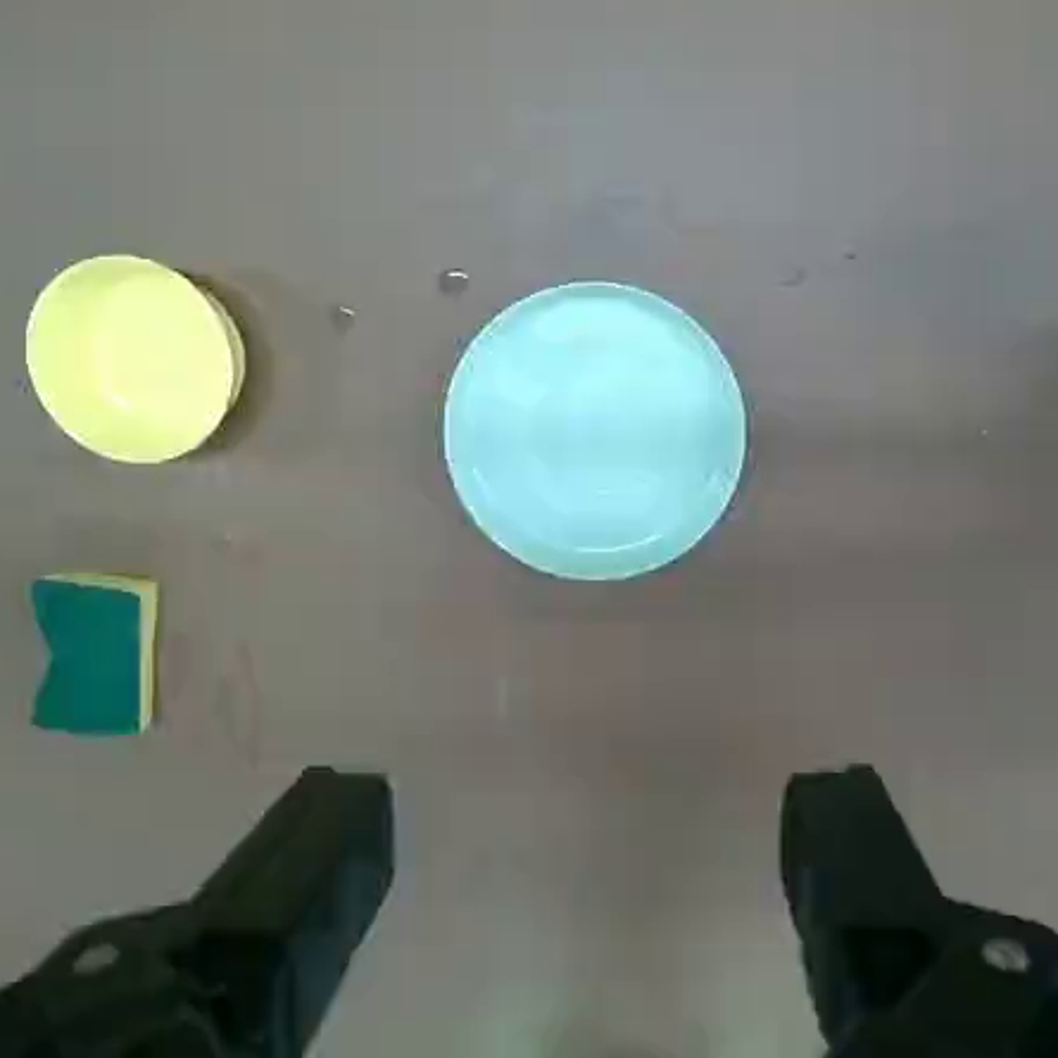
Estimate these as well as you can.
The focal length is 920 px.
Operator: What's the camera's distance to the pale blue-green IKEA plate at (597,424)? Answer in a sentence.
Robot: The pale blue-green IKEA plate at (597,424) sits 57.6 centimetres from the camera.
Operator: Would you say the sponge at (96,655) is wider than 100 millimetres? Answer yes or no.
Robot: no
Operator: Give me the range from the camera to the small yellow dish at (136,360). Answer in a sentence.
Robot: The small yellow dish at (136,360) lies at roughly 56.3 centimetres from the camera.
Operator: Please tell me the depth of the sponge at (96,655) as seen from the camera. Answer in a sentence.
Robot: The distance from the camera to the sponge at (96,655) is 60.1 centimetres.
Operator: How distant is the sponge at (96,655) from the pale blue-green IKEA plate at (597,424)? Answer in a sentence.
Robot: The estimated distance from the sponge at (96,655) to the pale blue-green IKEA plate at (597,424) is 36.5 centimetres.
